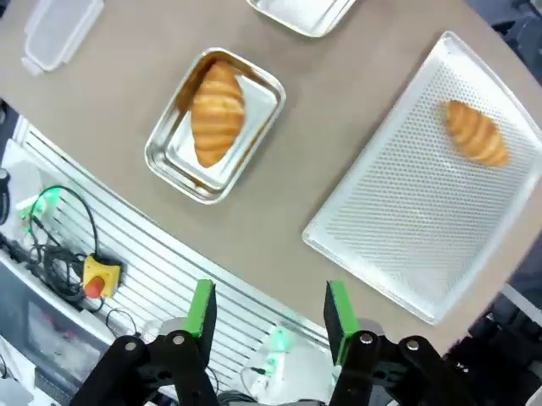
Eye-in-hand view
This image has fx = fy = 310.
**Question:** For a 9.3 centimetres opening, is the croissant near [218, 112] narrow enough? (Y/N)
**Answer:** Y.

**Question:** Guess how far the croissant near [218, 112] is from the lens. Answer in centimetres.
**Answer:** It's roughly 37.6 centimetres from the lens.

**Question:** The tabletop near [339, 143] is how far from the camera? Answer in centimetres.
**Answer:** The camera is 42.4 centimetres from the tabletop near [339, 143].

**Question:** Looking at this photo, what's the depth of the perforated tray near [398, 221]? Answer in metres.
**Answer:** Roughly 0.445 metres.

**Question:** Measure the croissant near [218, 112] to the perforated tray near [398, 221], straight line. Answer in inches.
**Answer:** The distance is about 12.1 inches.

